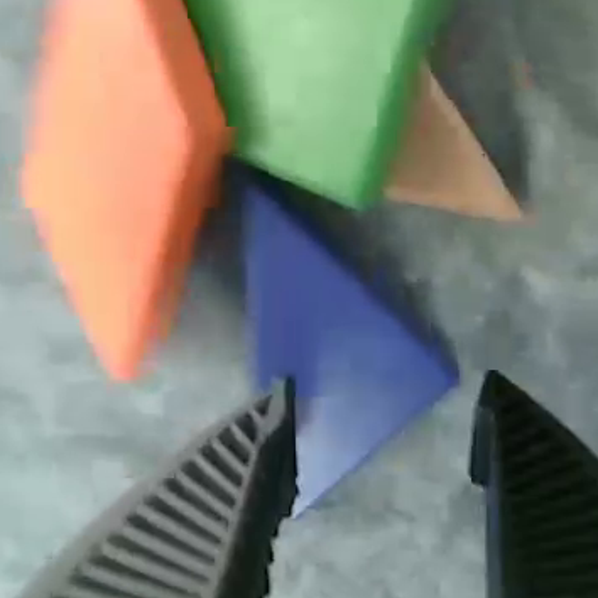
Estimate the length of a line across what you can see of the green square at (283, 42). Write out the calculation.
Physical span ≈ 3.1 cm
Edge pixels: (194, 24), (417, 71)
Span in pixels = √((417 - 194)² + (71 - 24)²) = 228 px
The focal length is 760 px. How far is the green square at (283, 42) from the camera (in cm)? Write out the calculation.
Distance = focal length · physical span / span in pixels = 760 · 3.1 / 228 = 10.3 cm
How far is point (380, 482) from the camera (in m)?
0.142
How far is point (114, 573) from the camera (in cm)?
8.8
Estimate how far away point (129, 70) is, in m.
0.098
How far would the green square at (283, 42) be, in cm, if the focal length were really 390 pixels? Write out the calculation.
Distance = focal length · physical span / span in pixels = 390 · 3.1 / 228 = 5.3 cm
